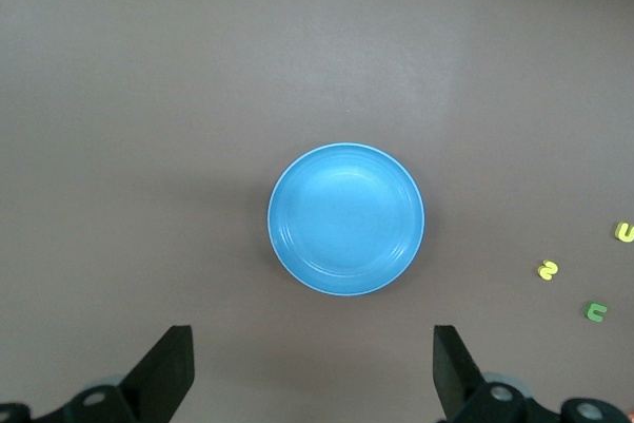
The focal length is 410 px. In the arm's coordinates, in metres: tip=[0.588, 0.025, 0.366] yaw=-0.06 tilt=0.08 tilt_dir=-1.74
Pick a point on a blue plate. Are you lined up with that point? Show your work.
Blue plate: at (344, 217)
Where the gripper would land: (334, 181)
Gap right in the picture: about 0.012 m
Gap up in the picture: about -0.048 m
Picture right, in the arm's axes = (cos(yaw), sin(yaw)) = (cos(-0.06), sin(-0.06)) = (0.998, -0.060)
Picture up, in the arm's axes = (-sin(yaw), cos(yaw)) = (0.060, 0.998)
Move = gap right * picture right + gap up * picture up = 0.012 * (0.998, -0.060) + (-0.048) * (0.060, 0.998) = (0.009, -0.049) m
New position = tip + move = (0.588, 0.025) + (0.009, -0.049) = (0.597, -0.024) m
Length of the move = sqrt(0.009^2 + (-0.049)^2) = 0.050 m
Lined up (within 0.02 m)? 0.050 >= 0.02, so no
